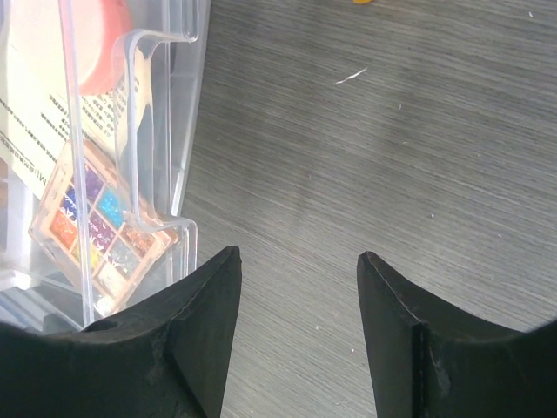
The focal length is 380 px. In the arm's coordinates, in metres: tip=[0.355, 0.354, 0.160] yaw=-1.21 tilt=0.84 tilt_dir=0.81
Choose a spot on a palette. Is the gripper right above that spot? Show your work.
Palette: pixel (126, 248)
Going straight down, the gripper lands at: (385, 212)
Offset right in the image: about -0.095 m
Offset up in the image: about -0.005 m
Image right, in the arm's axes = (cos(yaw), sin(yaw)) = (cos(-1.21), sin(-1.21)) = (0.353, -0.936)
Image up, in the arm's axes = (-sin(yaw), cos(yaw)) = (0.936, 0.353)
Move = offset right * image right + offset up * image up = -0.095 * (0.353, -0.936) + (-0.005) * (0.936, 0.353) = (-0.038, 0.087) m
Goal = tip + move = (0.355, 0.354) + (-0.038, 0.087) = (0.317, 0.441) m
Length of the move = sqrt((-0.038)^2 + 0.087^2) = 0.095 m
Lined up (within 0.02 m)? 0.095 >= 0.02, so no
